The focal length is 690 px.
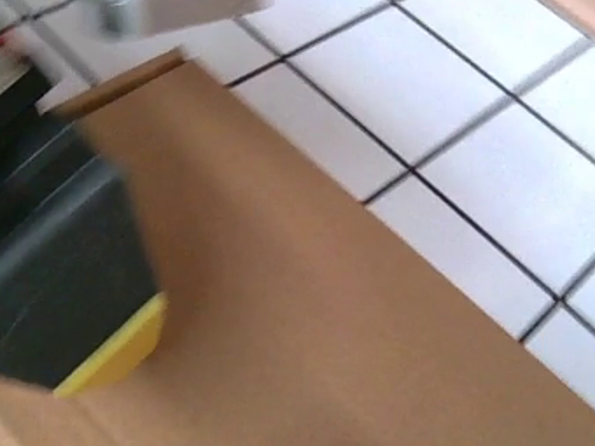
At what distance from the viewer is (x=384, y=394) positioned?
0.765 ft

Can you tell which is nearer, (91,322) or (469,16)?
(91,322)

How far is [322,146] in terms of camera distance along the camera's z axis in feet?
1.212

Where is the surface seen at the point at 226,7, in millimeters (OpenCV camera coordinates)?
(-18, -53, 173)

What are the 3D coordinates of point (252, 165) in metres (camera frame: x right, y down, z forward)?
(-0.018, -0.023, 0.281)

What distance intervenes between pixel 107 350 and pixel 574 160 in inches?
12.70

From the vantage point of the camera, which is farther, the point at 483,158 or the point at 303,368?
the point at 483,158

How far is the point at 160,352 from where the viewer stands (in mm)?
226

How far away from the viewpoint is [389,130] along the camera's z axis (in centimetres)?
38.7

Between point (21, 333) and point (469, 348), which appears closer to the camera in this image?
point (21, 333)

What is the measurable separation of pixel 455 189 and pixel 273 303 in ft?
0.533

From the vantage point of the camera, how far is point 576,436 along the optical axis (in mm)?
239

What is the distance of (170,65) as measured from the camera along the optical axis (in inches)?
12.01

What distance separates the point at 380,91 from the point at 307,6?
7.8 centimetres

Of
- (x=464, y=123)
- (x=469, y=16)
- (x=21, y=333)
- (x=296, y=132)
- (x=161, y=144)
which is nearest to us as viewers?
(x=21, y=333)

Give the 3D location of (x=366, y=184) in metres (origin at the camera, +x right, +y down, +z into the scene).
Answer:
(0.035, -0.019, 0.360)

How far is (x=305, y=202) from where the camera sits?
0.275 meters

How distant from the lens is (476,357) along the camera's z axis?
249 millimetres

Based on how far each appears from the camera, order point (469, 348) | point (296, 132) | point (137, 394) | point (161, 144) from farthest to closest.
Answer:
point (296, 132), point (161, 144), point (469, 348), point (137, 394)

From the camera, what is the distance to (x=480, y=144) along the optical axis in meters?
0.396

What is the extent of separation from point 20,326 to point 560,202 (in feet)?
1.025

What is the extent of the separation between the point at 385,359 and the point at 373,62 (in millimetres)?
228

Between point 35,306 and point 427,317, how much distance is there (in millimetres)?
150
